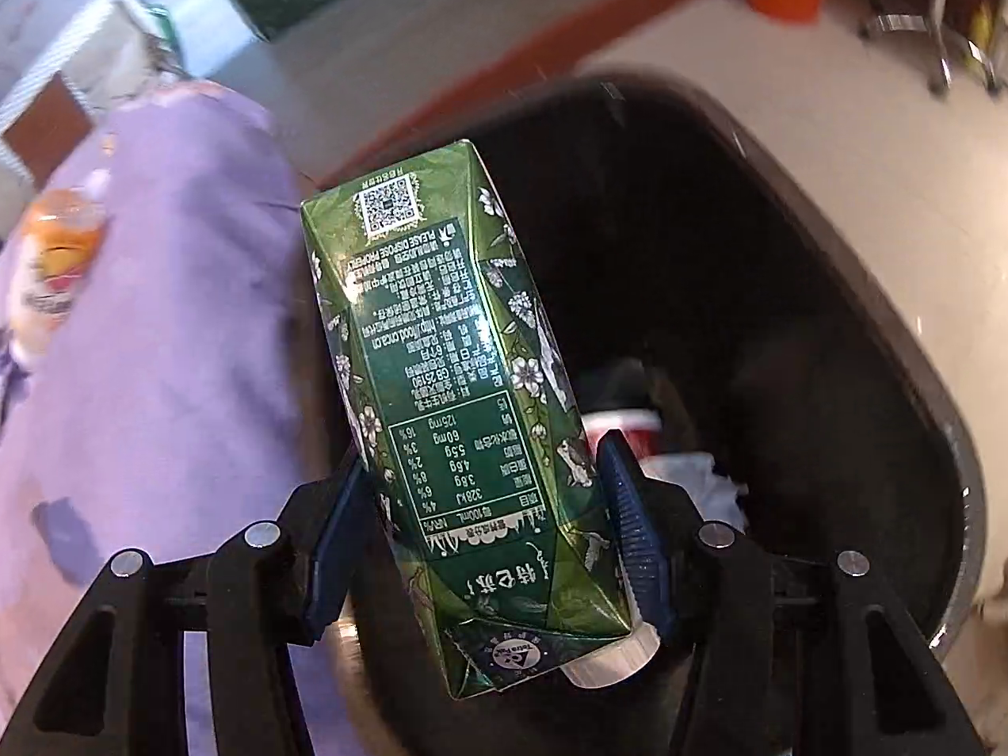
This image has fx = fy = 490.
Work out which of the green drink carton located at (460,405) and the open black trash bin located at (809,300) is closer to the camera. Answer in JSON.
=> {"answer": "green drink carton"}
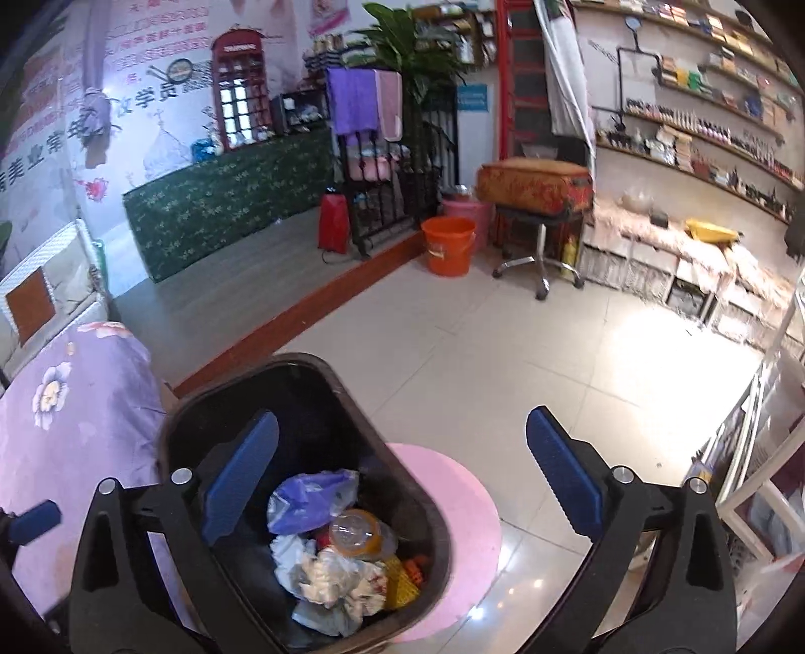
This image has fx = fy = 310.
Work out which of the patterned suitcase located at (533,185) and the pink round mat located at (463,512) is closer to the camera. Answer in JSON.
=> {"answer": "pink round mat"}
